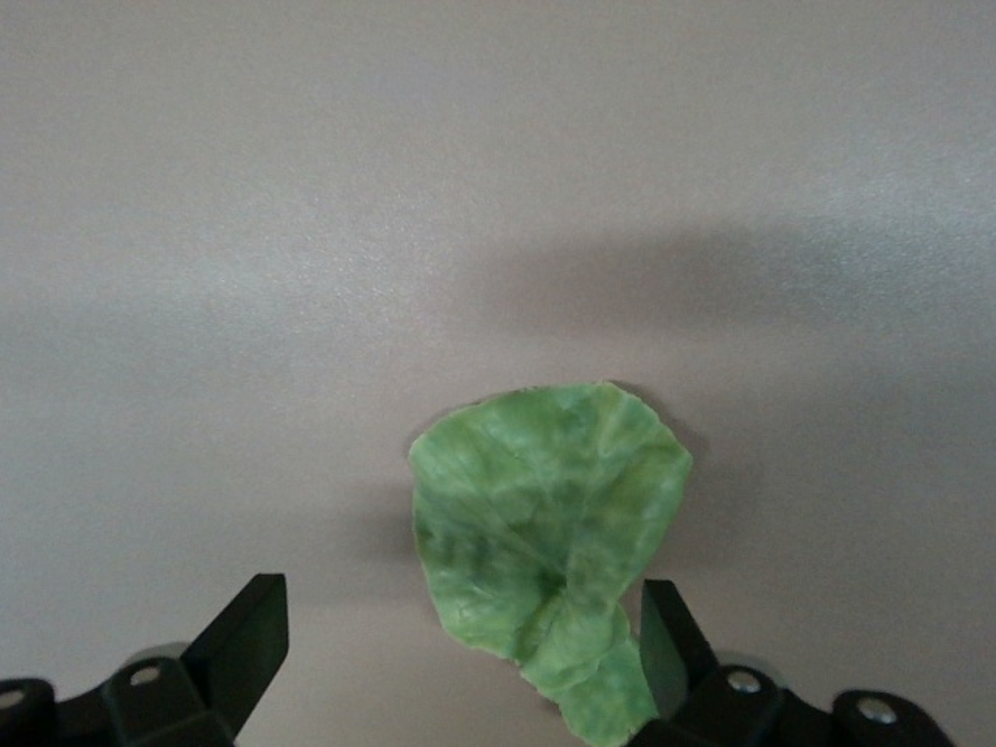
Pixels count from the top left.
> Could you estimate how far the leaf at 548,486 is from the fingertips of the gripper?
About 54 mm from the leaf at 548,486.
